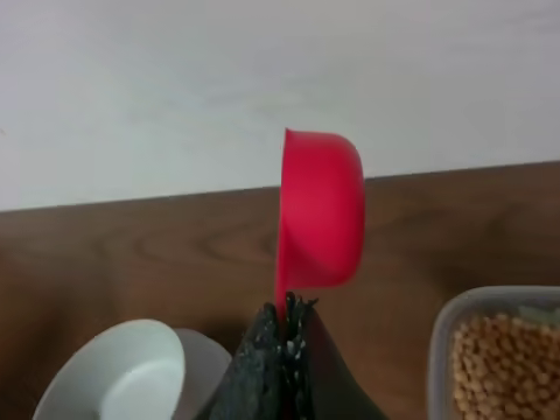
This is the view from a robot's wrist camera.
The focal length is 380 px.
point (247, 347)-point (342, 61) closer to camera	point (247, 347)
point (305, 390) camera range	6.2cm
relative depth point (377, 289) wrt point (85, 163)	-26.2cm
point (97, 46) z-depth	45.6cm
